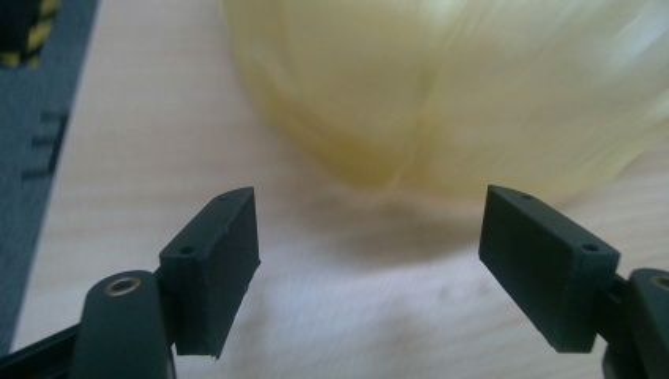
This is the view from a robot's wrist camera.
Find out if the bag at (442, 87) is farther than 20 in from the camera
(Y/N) N
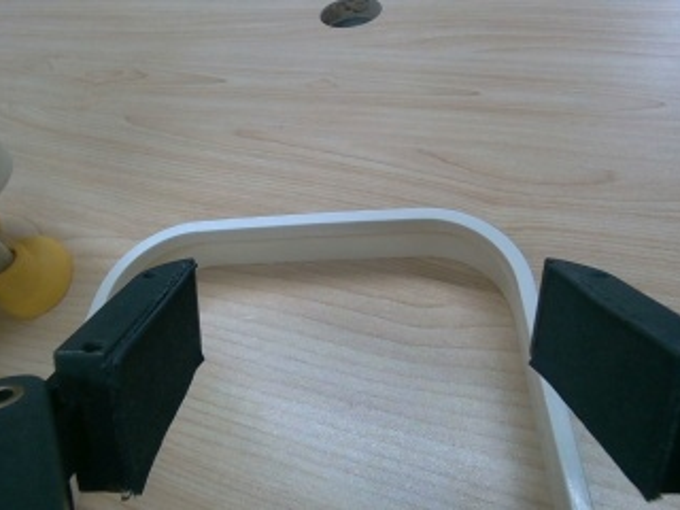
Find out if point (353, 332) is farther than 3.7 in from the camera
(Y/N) Y
